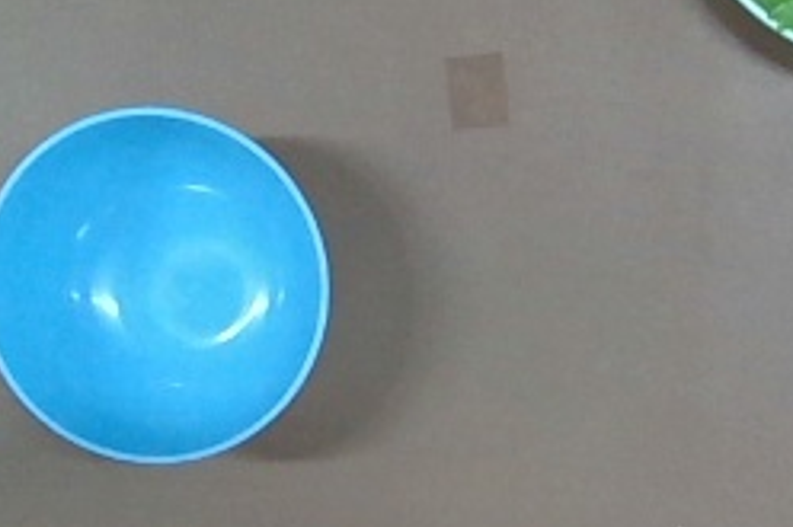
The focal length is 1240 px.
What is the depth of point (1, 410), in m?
0.529
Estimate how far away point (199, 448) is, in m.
0.477
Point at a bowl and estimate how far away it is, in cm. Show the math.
Pixel: (148, 266)
Edges: (153, 110), (153, 461)
Apparent span = 461 - 110 = 351 px
Real span ≈ 13.5 cm
Depth = focal length × real span / apparent span = 1240 × 13.5 / 351 = 47.7 cm
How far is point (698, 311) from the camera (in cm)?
51.7
